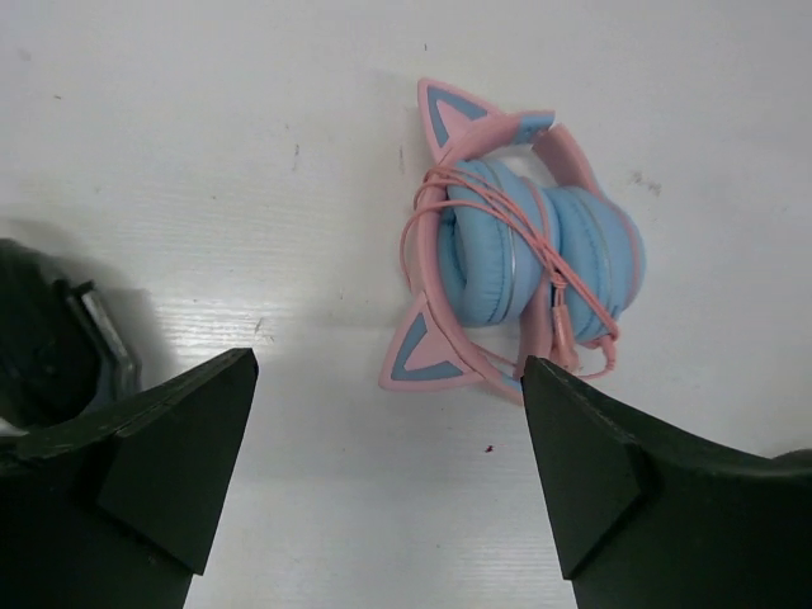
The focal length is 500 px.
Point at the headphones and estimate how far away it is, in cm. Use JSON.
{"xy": [509, 248], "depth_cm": 24.3}
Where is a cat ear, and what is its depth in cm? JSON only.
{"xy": [449, 108], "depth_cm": 28.0}
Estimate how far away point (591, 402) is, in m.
0.102
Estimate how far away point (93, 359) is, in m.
0.227
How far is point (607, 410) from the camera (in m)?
0.098
